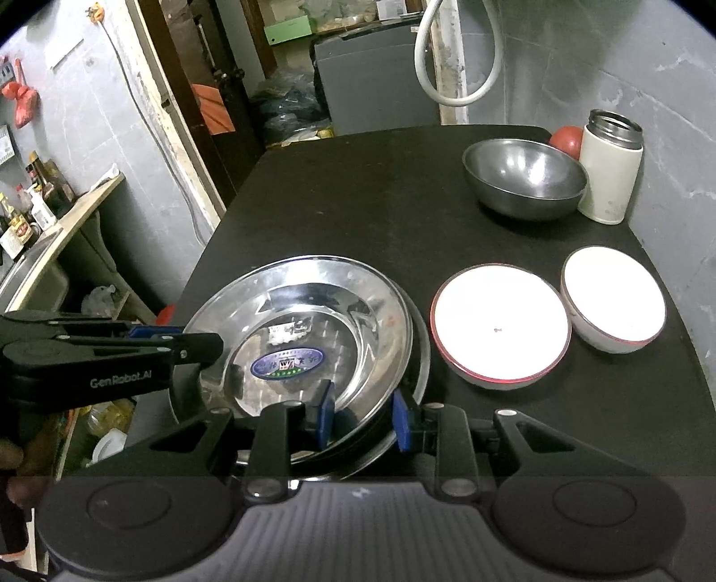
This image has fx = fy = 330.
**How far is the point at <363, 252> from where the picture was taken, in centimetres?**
30.0 centimetres

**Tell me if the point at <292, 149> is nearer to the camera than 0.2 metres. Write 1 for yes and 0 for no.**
0

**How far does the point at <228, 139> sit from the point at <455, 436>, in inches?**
67.7 inches

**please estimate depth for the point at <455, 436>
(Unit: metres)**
0.076 metres

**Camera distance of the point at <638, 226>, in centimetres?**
25.0 centimetres

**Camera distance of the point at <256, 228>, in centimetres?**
36.4 centimetres

